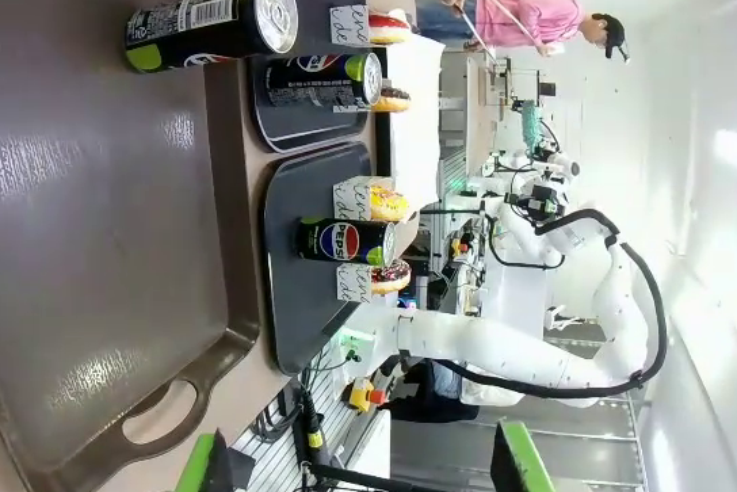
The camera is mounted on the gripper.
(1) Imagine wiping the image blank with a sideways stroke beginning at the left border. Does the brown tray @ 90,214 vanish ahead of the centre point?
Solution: yes
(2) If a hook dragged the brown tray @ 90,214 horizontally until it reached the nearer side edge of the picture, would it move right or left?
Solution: left
